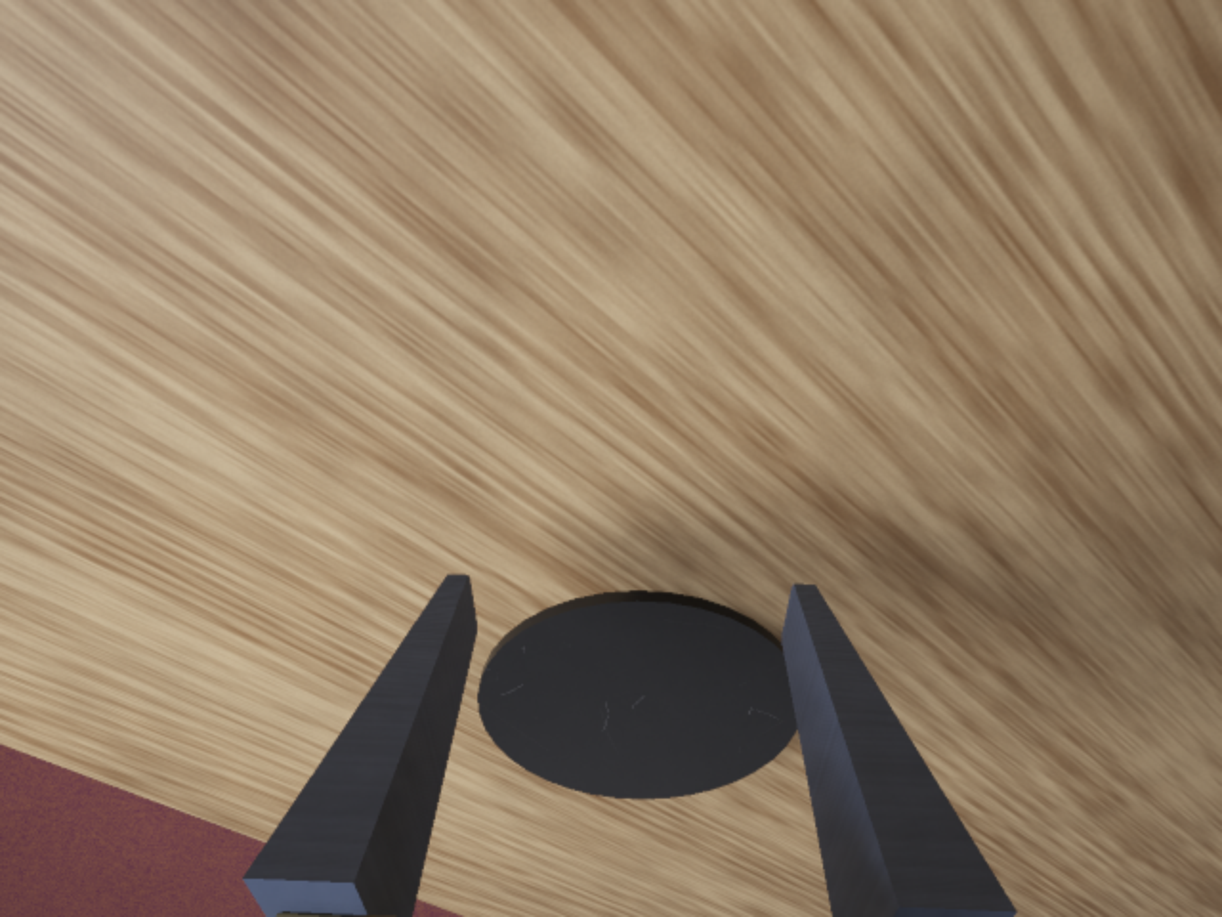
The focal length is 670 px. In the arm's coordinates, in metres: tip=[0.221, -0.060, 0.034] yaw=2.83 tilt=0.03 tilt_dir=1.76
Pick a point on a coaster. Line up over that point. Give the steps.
Coaster: at (638, 696)
Where the gripper would land: (629, 534)
Gap right in the image: about 0.004 m
Gap up in the image: about -0.062 m
Image right, in the arm's axes = (cos(yaw), sin(yaw)) = (cos(2.83), sin(2.83)) = (-0.952, 0.307)
Image up, in the arm's axes = (-sin(yaw), cos(yaw)) = (-0.307, -0.952)
Move = gap right * image right + gap up * image up = 0.004 * (-0.952, 0.307) + (-0.062) * (-0.307, -0.952) = (0.015, 0.060) m
Target = tip + move = (0.221, -0.060) + (0.015, 0.060) = (0.236, 0.000) m
Length of the move = sqrt(0.015^2 + 0.060^2) = 0.062 m
Lined up to begin with (within 0.02 m)? 0.062 >= 0.02, so no
